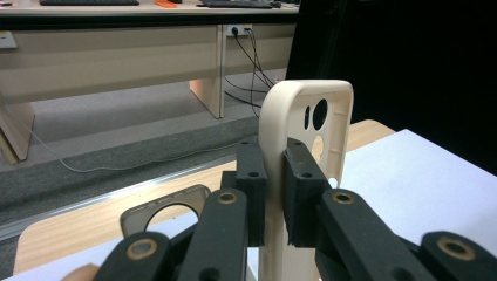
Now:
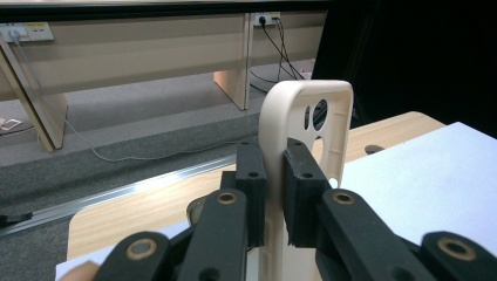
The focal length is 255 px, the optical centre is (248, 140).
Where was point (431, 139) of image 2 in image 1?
[381, 146]
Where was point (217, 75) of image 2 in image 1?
[193, 84]
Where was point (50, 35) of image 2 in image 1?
[13, 43]
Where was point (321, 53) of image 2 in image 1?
[292, 62]
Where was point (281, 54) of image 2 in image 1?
[254, 63]
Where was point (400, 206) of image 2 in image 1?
hidden
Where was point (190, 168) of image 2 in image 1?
[163, 177]
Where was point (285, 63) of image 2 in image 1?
[258, 72]
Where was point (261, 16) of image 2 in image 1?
[234, 27]
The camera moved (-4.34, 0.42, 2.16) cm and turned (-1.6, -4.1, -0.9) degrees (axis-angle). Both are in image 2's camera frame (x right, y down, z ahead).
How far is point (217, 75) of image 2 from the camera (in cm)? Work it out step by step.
Same point in image 1: (193, 84)
Lens distortion: small
Without the rotation = (193, 84) rotated by (1.6, 4.1, 0.9) degrees = (212, 77)
Disparity in x = 212 - 217 = -5 px, too small to triangulate
Depth ≈ 214.8 cm
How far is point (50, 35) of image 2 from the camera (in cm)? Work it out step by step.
Same point in image 1: (13, 43)
Lens distortion: small
Without the rotation = (13, 43) rotated by (1.6, 4.1, 0.9) degrees = (44, 37)
Disparity in x = 44 - 50 = -6 px, too small to triangulate
Depth ≈ 116.9 cm
